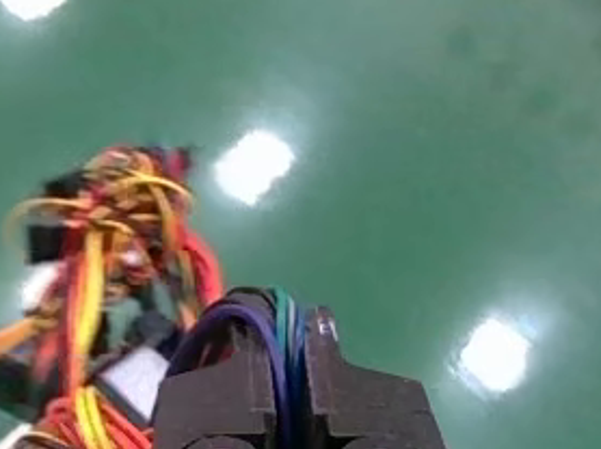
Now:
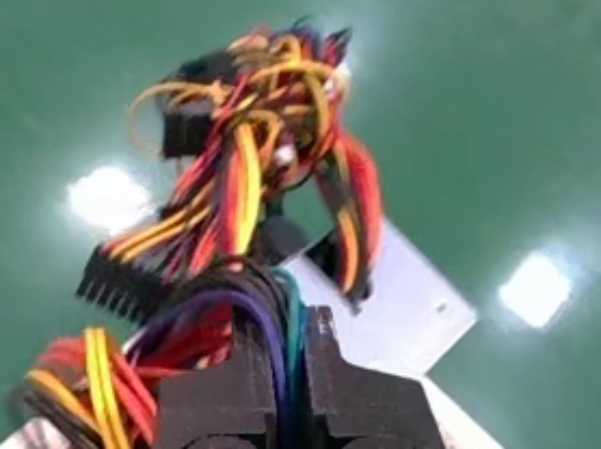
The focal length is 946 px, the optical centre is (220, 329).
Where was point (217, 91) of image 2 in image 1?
[79, 204]
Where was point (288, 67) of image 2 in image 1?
[134, 181]
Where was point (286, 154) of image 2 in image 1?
[133, 257]
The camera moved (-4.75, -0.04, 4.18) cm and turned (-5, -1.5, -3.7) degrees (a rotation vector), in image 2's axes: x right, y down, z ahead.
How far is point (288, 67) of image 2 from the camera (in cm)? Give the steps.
In image 1: (134, 181)
Lens distortion: small
Without the rotation = (134, 181) rotated by (5, 1.5, 3.7) degrees = (170, 91)
Shift in x = 170 − 288 = -118 px
Pixels from centre = 170 − 220 = -50 px
Depth = (focal length × move right − pixels from centre × move ahead) / shift = (946 × (-4.75) − (-50) × 4.18) / (-118) = (-4493.5 − (-209)) / (-118) = -4284.5 / (-118) = 36.3 cm
